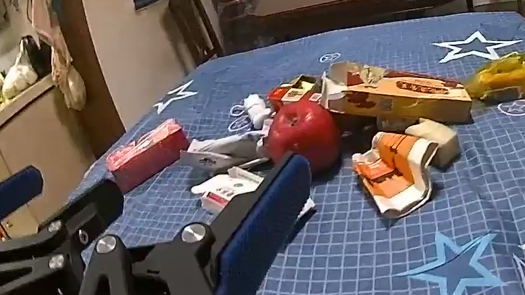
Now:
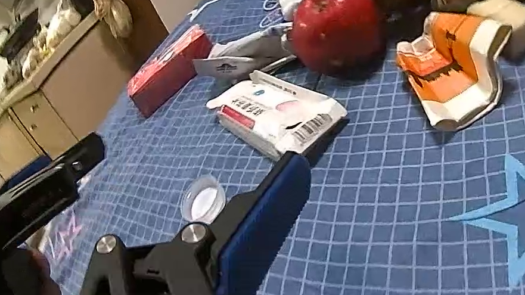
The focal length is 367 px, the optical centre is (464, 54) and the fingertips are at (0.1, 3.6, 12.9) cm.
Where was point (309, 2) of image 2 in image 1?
[282, 117]
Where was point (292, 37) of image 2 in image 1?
[267, 144]
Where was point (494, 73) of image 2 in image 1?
[426, 177]
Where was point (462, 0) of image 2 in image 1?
[401, 123]
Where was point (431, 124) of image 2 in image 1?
[380, 213]
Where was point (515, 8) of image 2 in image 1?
[442, 130]
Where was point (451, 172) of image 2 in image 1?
[397, 245]
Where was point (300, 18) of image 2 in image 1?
[274, 129]
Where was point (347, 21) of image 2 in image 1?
[314, 135]
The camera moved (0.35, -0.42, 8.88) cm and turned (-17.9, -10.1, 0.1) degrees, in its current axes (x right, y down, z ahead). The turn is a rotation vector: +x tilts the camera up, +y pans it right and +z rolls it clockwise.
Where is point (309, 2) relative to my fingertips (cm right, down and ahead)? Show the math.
In image 1: (282, 117)
Lens distortion: too large to triangulate
Depth ≈ 26.8 cm
Right of the camera ≈ -12.2 cm
Down from the camera ≈ -4.1 cm
Offset = (right, down, depth) - fingertips = (-12.2, -4.1, 26.8) - (0.1, 3.6, 12.9) = (-12.3, -7.7, 13.9) cm
Between the fingers? no
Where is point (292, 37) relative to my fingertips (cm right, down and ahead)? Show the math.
In image 1: (267, 144)
Lens distortion: too large to triangulate
Depth ≈ 26.6 cm
Right of the camera ≈ -13.6 cm
Down from the camera ≈ -1.3 cm
Offset = (right, down, depth) - fingertips = (-13.6, -1.3, 26.6) - (0.1, 3.6, 12.9) = (-13.7, -4.9, 13.7) cm
Between the fingers? no
